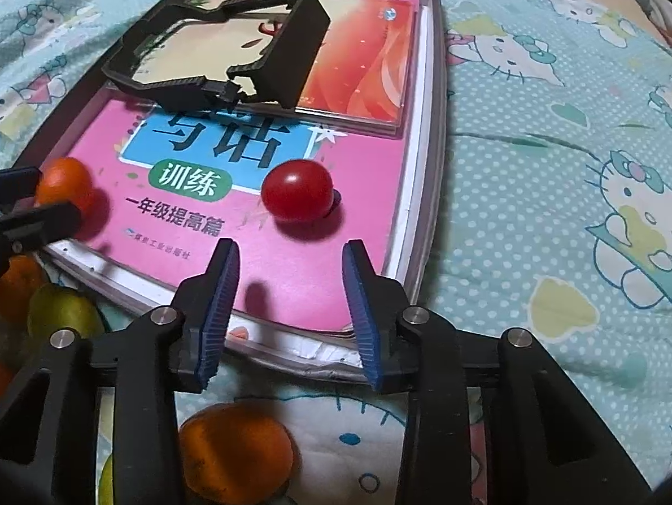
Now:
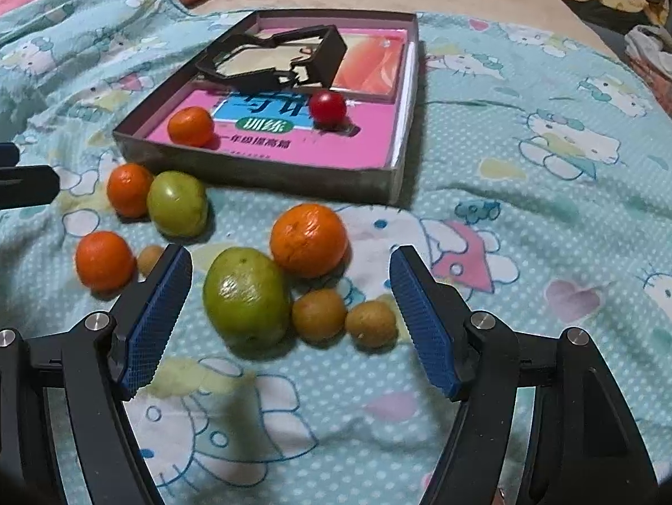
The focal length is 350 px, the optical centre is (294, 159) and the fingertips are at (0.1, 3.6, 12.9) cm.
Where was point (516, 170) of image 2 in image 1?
[584, 304]
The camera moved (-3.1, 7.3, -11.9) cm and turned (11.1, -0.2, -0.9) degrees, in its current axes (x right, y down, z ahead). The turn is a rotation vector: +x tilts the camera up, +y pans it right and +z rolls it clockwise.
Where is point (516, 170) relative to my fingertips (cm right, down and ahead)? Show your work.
Same point in image 1: (584, 304)
Lens distortion: too large to triangulate
Depth by eye ≈ 20.2 cm
Right of the camera ≈ 15.1 cm
Down from the camera ≈ 0.7 cm
From the fingertips = (right, down, depth) - fingertips = (15.1, 0.7, 20.2) - (0.1, 3.6, 12.9) = (15.0, -2.9, 7.3) cm
Between the fingers? no
